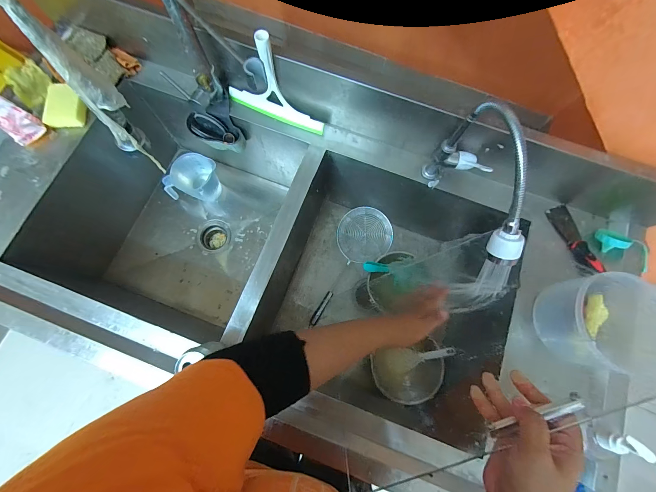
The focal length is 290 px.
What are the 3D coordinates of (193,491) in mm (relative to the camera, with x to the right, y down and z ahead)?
(-87, 159, 185)

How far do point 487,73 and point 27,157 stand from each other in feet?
5.83

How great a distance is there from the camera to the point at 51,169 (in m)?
0.66

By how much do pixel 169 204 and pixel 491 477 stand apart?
3.341 ft

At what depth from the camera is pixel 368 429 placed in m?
0.54

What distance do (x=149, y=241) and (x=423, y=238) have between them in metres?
0.87

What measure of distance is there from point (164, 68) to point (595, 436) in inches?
44.25

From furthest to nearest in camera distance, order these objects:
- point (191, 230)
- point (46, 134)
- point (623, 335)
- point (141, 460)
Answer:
1. point (191, 230)
2. point (46, 134)
3. point (623, 335)
4. point (141, 460)

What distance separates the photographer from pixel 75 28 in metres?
0.71

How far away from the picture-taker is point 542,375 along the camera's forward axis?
1.848ft

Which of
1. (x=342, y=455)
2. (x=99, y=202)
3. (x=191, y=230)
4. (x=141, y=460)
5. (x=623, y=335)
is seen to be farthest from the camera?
(x=191, y=230)

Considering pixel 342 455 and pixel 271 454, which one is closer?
pixel 342 455

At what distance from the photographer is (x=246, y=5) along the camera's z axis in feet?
5.88

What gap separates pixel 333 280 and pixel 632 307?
0.69 metres

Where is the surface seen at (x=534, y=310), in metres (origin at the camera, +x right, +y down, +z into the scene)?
(0.422, 0.132, 0.585)

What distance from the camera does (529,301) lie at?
601 mm

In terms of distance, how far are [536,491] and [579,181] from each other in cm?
63.9

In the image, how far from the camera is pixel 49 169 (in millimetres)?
659

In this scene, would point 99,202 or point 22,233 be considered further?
point 99,202

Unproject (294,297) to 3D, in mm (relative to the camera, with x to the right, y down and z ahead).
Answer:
(-103, 159, 886)

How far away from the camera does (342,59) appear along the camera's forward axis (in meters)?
1.78

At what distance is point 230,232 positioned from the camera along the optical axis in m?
0.94

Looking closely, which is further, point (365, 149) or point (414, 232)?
point (414, 232)
